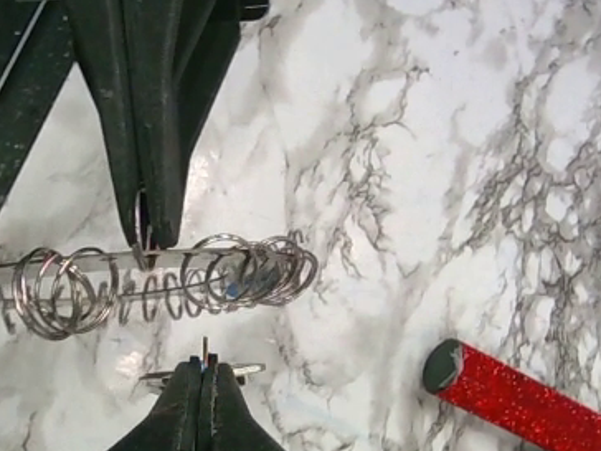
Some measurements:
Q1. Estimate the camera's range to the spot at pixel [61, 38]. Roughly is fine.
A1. The spot at pixel [61, 38] is at a depth of 0.38 m.

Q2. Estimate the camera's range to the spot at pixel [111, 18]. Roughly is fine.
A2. The spot at pixel [111, 18] is at a depth of 0.15 m.

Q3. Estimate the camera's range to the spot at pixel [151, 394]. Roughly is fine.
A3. The spot at pixel [151, 394] is at a depth of 0.35 m.

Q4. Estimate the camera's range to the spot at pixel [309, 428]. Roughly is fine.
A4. The spot at pixel [309, 428] is at a depth of 0.39 m.

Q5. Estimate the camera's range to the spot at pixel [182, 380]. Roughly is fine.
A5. The spot at pixel [182, 380] is at a depth of 0.13 m.

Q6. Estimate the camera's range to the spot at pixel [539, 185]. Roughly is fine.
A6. The spot at pixel [539, 185] is at a depth of 0.52 m.

